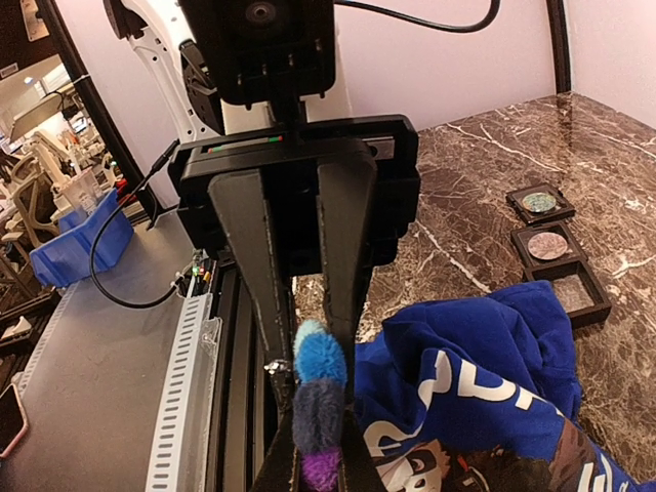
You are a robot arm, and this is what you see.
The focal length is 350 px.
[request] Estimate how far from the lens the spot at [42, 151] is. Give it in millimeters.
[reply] 981 mm
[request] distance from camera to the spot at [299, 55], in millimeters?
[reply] 84 mm
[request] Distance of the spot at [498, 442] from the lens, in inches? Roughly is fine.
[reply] 5 in
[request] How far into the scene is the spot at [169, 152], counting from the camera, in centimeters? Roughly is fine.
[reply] 47 cm
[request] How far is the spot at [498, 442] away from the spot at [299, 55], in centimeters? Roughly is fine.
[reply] 18 cm
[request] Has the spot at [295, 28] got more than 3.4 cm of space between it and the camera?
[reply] yep
